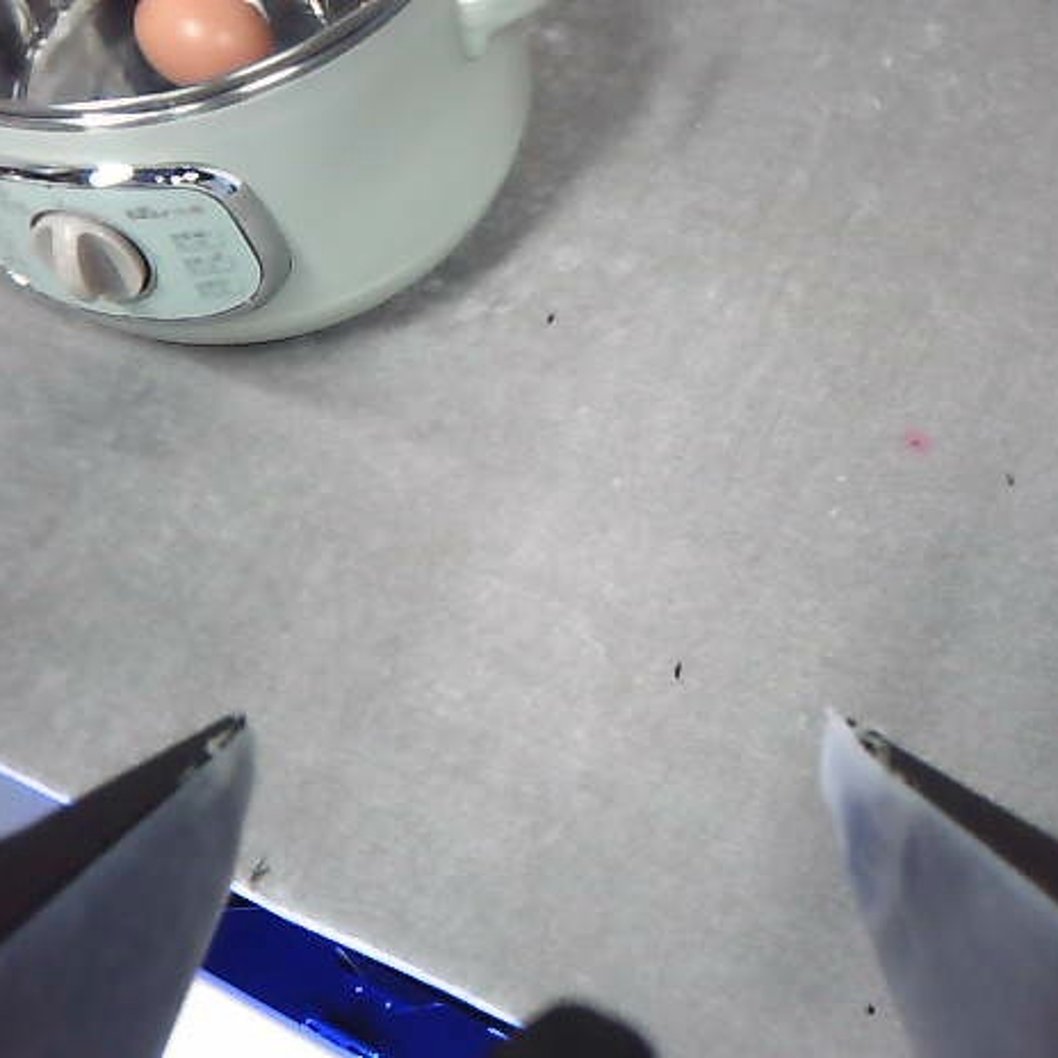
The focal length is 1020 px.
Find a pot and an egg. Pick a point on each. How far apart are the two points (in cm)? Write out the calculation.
Pot: at (356, 163), depth ~ 36.0 cm
Egg: at (201, 35), depth ~ 41.6 cm
Gap across the image ~ 10.2 cm
Depth gap = 41.6 - 36.0 = 5.6 cm
Distance = sqrt(gap across the image**2 + depth gap**2) = sqrt(10.2**2 + 5.6**2) = 11.6 cm
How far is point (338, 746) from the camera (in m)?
0.37
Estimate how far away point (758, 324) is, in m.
0.43
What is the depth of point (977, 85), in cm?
47.3
